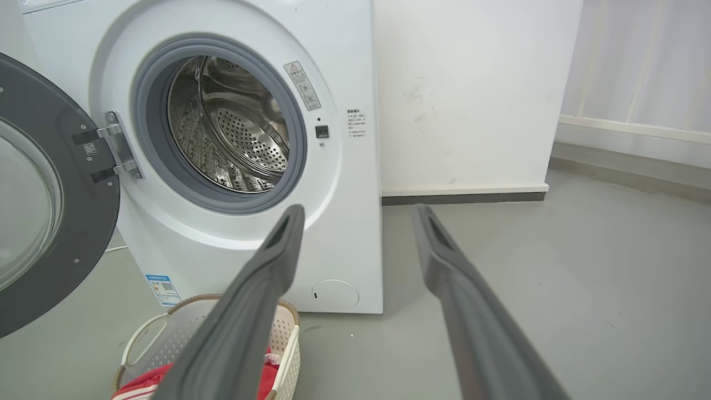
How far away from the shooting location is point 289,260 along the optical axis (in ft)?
0.294

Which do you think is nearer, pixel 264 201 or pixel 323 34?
pixel 323 34

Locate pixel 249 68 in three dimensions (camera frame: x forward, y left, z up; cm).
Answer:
(45.3, 17.2, 21.3)

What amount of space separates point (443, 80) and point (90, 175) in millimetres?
996

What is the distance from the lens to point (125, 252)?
1056mm

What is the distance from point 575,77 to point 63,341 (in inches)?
86.09

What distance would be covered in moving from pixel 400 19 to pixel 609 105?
1151 millimetres

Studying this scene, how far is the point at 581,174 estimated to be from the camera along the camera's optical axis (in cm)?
128.8

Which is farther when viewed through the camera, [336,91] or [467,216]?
[467,216]

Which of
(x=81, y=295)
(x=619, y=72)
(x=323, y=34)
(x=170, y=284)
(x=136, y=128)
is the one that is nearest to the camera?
(x=323, y=34)

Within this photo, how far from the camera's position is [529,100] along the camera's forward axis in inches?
37.47

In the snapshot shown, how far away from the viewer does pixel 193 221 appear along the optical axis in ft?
2.020

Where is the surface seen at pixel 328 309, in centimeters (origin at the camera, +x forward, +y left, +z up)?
(68.5, 6.1, -28.1)

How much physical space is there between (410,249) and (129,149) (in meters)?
0.806

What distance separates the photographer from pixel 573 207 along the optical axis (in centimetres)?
105.7

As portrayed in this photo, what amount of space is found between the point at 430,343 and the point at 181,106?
81.4 centimetres

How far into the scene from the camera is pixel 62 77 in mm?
472

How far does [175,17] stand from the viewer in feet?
1.415

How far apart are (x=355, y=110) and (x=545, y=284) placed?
71.8 centimetres

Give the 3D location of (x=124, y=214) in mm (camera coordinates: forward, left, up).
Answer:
(604, 511, -39)

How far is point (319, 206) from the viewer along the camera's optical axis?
560 mm

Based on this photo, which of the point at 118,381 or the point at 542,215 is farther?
the point at 542,215

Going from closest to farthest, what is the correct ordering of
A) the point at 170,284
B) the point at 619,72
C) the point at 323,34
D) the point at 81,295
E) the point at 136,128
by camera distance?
the point at 323,34, the point at 136,128, the point at 170,284, the point at 81,295, the point at 619,72
